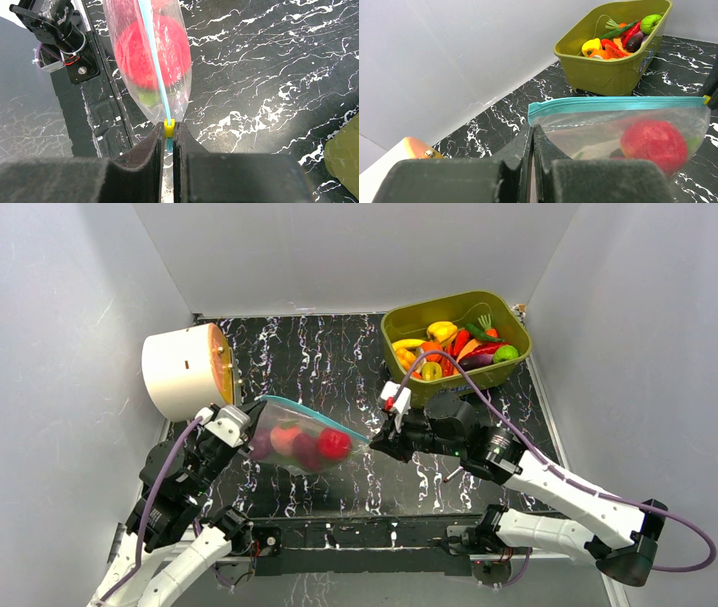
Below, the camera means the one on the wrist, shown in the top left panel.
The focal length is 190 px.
From the lens, the yellow slider at [169, 127] is about 5.3 in away.
Compared with the spot at [149, 167], the spot at [319, 99] is farther from the lens by 12.5 in.
The spot at [208, 107] appears at a camera distance of 15.6 in.
